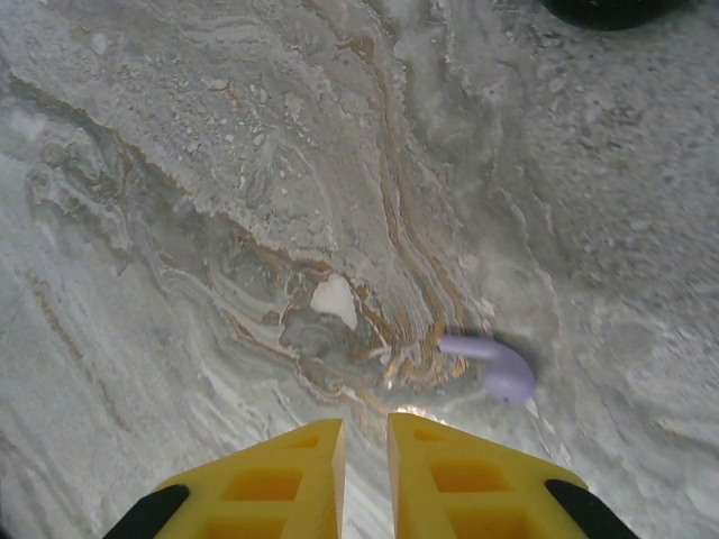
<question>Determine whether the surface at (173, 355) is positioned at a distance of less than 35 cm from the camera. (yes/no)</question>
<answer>Yes</answer>
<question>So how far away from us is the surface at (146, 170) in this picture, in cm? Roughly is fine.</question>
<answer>21 cm</answer>
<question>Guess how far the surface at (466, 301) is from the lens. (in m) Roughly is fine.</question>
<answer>0.14 m</answer>
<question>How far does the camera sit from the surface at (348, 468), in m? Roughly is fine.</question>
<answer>0.18 m</answer>
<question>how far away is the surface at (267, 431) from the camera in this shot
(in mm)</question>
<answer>195 mm</answer>
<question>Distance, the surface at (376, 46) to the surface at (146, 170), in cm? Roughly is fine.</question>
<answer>13 cm</answer>
